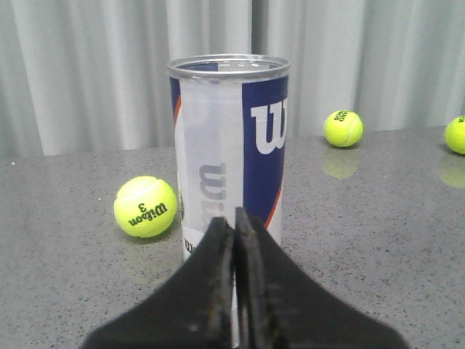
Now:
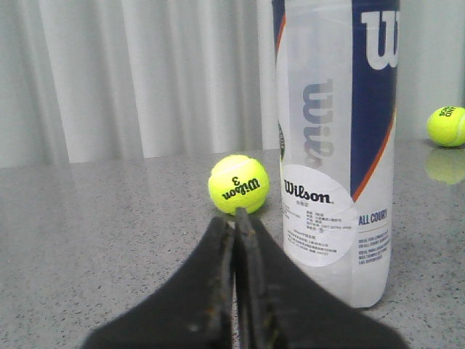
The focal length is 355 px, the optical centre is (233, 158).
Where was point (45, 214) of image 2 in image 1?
out of view
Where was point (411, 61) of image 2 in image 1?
[313, 63]
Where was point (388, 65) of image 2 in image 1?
[275, 148]
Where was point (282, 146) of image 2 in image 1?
[182, 208]
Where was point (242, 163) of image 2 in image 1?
[149, 187]
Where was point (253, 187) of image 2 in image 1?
[160, 213]
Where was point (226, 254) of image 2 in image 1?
on the gripper
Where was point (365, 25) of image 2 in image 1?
[254, 118]
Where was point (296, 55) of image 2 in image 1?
[191, 137]
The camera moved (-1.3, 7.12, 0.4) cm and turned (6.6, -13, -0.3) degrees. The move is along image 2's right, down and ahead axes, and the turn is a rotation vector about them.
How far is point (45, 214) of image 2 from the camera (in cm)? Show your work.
Same point in image 1: out of view, so can't triangulate
Depth by eye: about 45.9 cm
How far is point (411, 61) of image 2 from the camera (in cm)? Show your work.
Same point in image 1: (313, 63)
Lens distortion: small
Corrected for the turn = (313, 63) rotated by (-6.6, 13, 0.3) degrees = (401, 101)
Shift in y = 101 - 61 = 40 px
Pixels from centre = 101 - 158 = -57 px
Depth = (focal length * move down - pixels from centre * move ahead) / shift = (355 * 7.12 - (-57) * 0.4) / 40 = (2527.6 - (-22.8)) / 40 = 2550.4 / 40 = 63.8 cm
